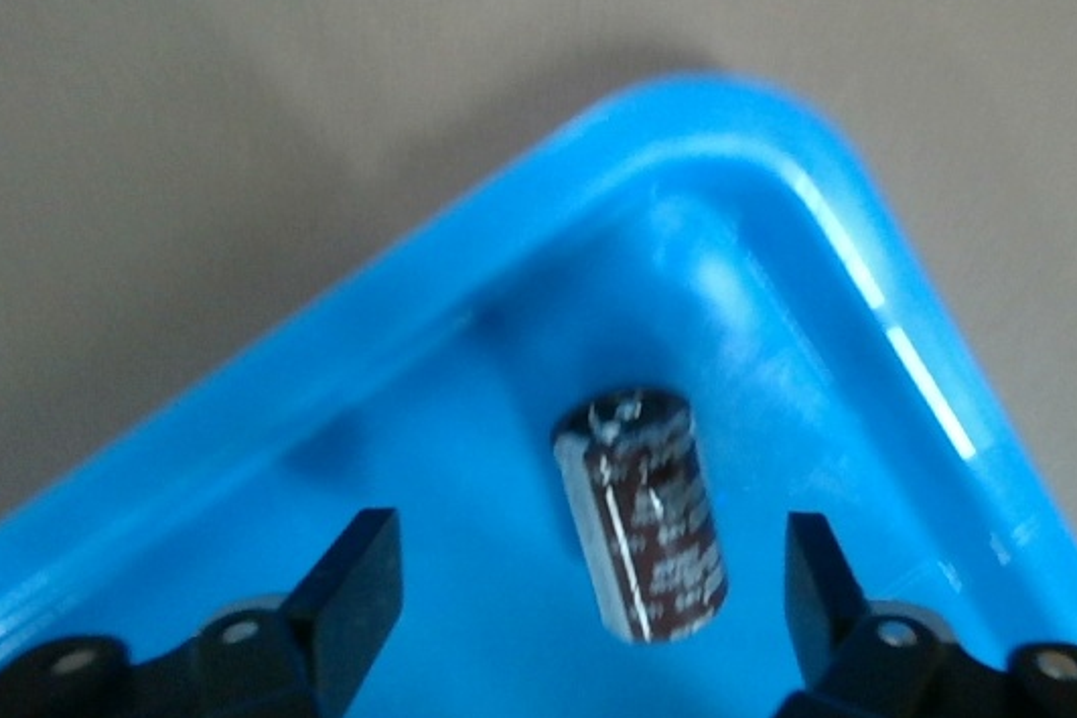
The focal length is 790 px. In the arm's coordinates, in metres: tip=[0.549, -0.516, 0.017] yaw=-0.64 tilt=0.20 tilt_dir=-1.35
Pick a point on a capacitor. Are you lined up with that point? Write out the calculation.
Capacitor: at (645, 516)
Going straight down, the gripper lands at: (592, 565)
Offset right in the image ~ 0.011 m
Offset up in the image ~ 0.014 m
Image right, in the arm's axes = (cos(yaw), sin(yaw)) = (cos(-0.64), sin(-0.64)) = (0.802, -0.597)
Image up, in the arm's axes = (-sin(yaw), cos(yaw)) = (0.597, 0.802)
Move = offset right * image right + offset up * image up = 0.011 * (0.802, -0.597) + 0.014 * (0.597, 0.802) = (0.017, 0.005) m
New position = tip + move = (0.549, -0.516) + (0.017, 0.005) = (0.566, -0.511) m
Length of the move = sqrt(0.017**2 + 0.005**2) = 0.018 m
Lined up (within 0.02 m)? 0.018 < 0.02, so yes
